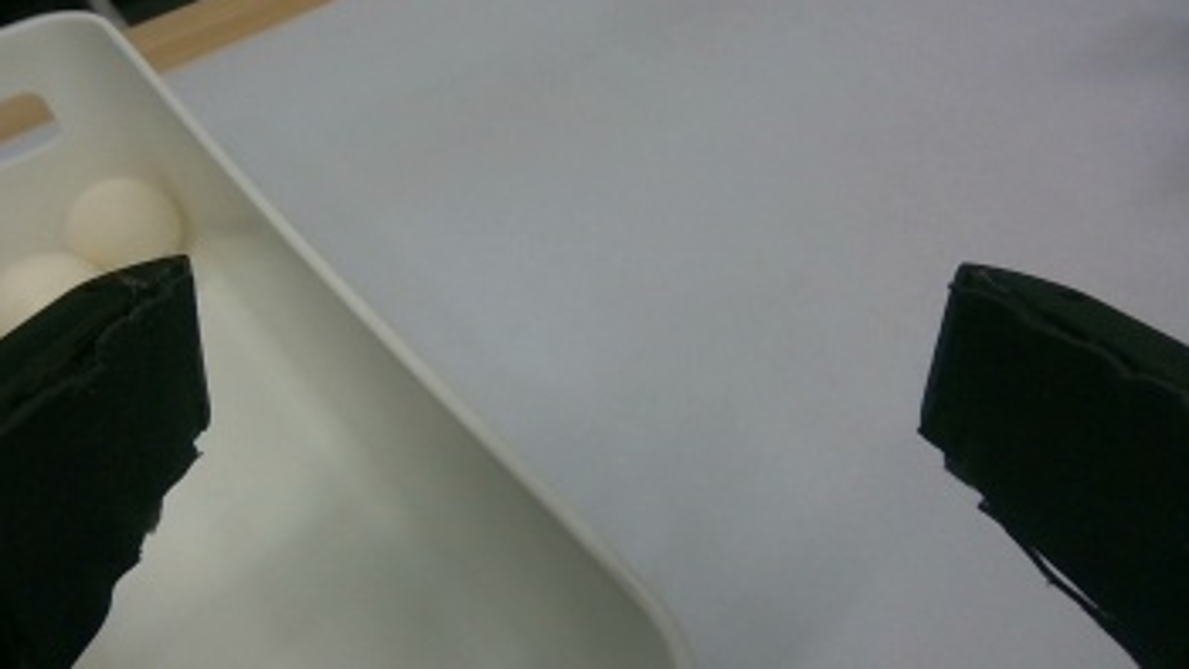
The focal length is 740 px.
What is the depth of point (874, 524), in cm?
21.5
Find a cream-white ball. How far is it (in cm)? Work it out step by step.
Location: (123, 219)
Endpoints: (66, 222), (181, 222)
Size in pixels = 181 - 66 = 115 px
True size ≈ 4.2 cm
Distance = focal length · true size / size in pixels = 740 · 4.2 / 115 = 27.0 cm
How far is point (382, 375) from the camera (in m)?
0.167
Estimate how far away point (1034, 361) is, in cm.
7.1
